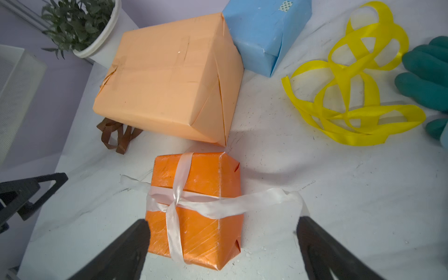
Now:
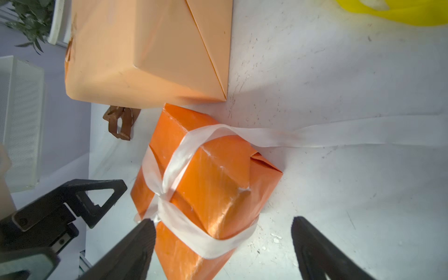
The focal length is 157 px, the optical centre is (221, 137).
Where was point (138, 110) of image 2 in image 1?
[141, 130]
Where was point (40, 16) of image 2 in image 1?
[81, 37]
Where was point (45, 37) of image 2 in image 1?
[75, 51]
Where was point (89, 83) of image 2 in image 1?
[133, 114]
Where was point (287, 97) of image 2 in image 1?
[267, 157]
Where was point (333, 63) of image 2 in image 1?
[295, 145]
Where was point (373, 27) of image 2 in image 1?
[316, 133]
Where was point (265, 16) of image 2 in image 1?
[260, 101]
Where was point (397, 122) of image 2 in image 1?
[322, 187]
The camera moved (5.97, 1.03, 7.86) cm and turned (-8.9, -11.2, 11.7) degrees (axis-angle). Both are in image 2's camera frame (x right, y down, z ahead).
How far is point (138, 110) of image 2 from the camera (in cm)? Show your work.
In image 1: (141, 130)
Lens distortion: small
Corrected for the turn = (141, 130) rotated by (8.9, 11.2, -11.7) degrees = (174, 119)
Disparity in x = 174 − 138 = 36 px
Pixels from centre = 174 − 221 = -47 px
Depth = (focal length × move right − pixels from centre × move ahead) / disparity = (157 × 5.97 − (-47) × 7.86) / 36 = (937.29 − (-369.42)) / 36 = 1306.71 / 36 = 36.3 cm
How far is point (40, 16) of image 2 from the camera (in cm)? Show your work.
In image 1: (81, 37)
Lens distortion: small, but non-square pixels can throw off triangulation
Estimated depth ≈ 29.2 cm
